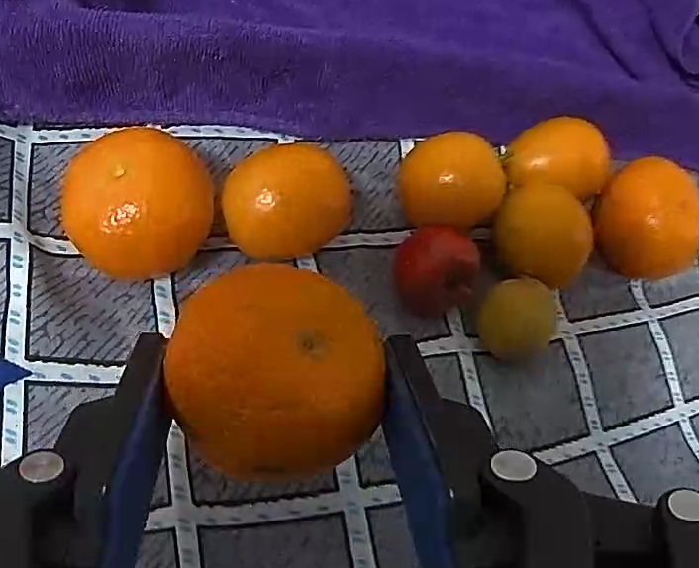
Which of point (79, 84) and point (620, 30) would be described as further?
point (620, 30)

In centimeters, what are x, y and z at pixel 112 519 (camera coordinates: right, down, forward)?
(-2.9, 3.1, 7.0)

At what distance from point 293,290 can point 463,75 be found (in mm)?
115

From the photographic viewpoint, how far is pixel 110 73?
0.16 m

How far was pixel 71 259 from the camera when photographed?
0.500ft

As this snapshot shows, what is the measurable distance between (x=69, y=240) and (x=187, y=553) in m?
0.09

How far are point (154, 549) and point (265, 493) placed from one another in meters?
0.03

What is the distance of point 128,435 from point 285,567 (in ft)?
0.23

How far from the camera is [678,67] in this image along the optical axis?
0.28 m

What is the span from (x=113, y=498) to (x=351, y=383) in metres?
0.04

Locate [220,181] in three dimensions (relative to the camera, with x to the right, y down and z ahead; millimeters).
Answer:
(-38, -30, 177)

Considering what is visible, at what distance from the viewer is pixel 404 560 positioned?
14.2 centimetres

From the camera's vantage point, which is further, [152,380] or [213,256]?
[213,256]

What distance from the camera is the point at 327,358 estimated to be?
0.330 feet

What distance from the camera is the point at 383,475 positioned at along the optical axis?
0.15 m

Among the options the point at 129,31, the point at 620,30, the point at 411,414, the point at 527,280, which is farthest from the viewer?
the point at 620,30

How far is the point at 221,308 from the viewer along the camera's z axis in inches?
4.07

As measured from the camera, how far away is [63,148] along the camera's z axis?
6.59 inches

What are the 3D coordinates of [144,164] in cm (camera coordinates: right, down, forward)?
(-5.0, -2.9, 14.1)

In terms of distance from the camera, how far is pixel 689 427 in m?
0.19

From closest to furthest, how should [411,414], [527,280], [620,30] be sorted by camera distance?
1. [411,414]
2. [527,280]
3. [620,30]

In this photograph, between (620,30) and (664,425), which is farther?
(620,30)

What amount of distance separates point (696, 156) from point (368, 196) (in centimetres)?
16.5
